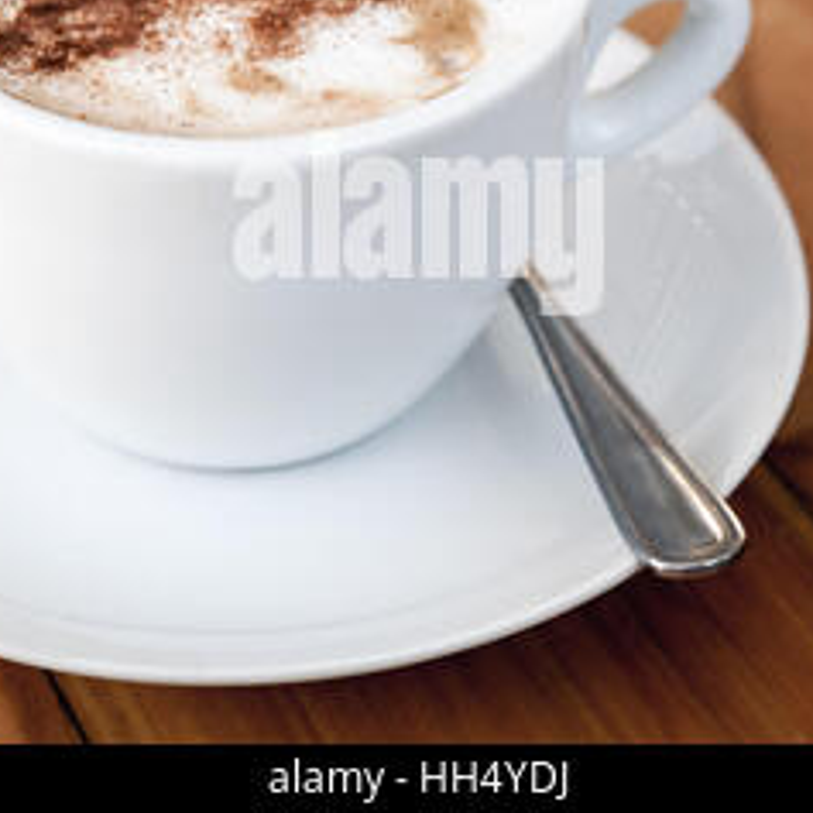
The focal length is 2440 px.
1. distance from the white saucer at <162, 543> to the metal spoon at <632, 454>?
Approximately 6.1 cm
